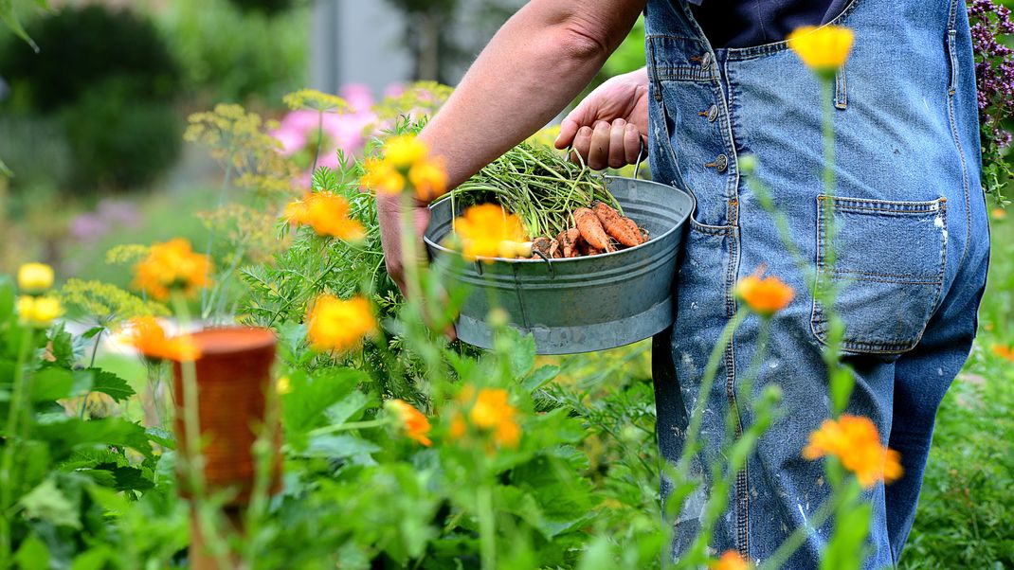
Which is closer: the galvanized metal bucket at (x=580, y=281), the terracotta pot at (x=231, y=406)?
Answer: the terracotta pot
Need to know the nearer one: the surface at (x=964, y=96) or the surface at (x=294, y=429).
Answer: the surface at (x=294, y=429)
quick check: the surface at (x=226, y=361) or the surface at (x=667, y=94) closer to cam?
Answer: the surface at (x=226, y=361)
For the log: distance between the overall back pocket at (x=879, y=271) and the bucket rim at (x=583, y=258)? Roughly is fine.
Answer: 0.3 metres
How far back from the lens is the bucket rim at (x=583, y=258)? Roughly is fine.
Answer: 1.5 metres
